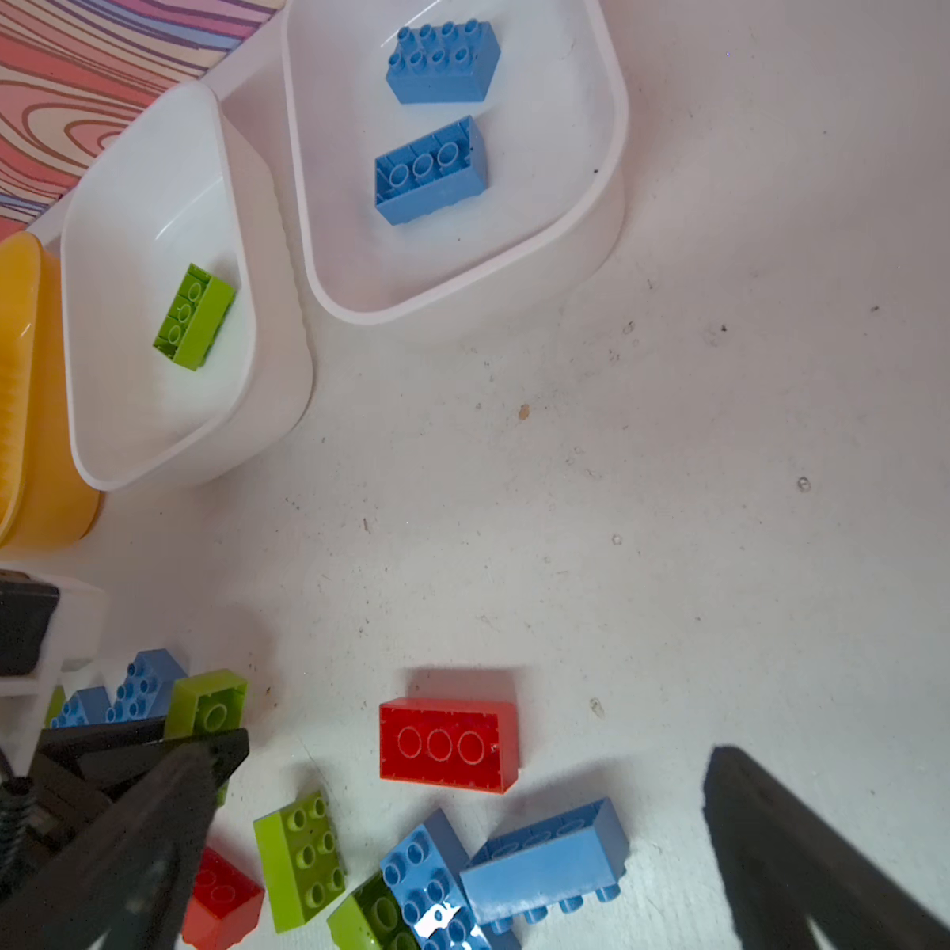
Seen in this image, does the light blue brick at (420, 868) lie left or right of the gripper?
Left
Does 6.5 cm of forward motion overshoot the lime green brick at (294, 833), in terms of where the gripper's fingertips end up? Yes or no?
No
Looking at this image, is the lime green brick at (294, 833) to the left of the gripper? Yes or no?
Yes
